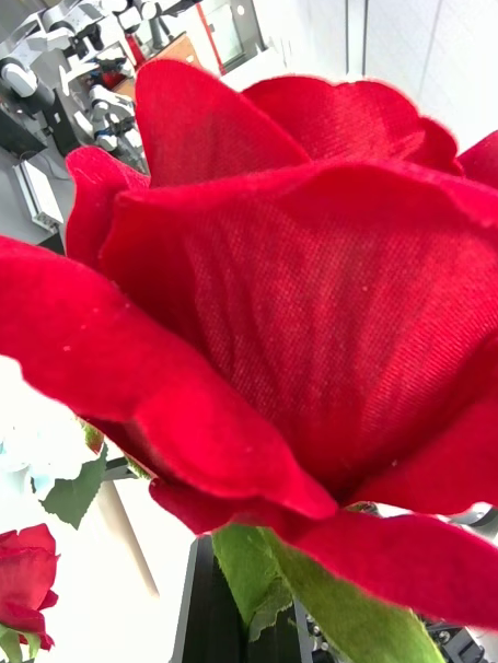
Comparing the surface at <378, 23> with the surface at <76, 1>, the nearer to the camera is the surface at <76, 1>.
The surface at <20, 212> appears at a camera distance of 2.3 metres.
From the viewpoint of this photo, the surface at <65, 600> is 0.4 metres away.
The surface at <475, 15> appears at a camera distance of 2.6 metres.
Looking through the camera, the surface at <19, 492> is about 0.4 metres away.
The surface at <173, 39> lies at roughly 5.3 metres from the camera.
